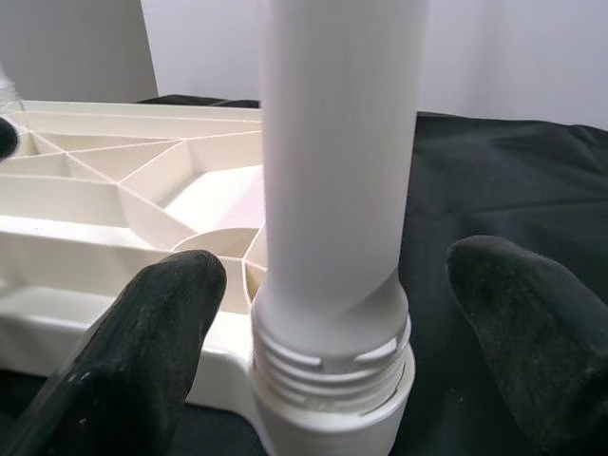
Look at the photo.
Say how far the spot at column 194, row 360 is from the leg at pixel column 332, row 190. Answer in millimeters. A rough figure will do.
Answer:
47
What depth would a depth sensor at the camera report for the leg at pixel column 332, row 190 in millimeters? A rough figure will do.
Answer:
79
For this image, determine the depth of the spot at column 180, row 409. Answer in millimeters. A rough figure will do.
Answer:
75
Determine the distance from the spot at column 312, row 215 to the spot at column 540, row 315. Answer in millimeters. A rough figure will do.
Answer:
46
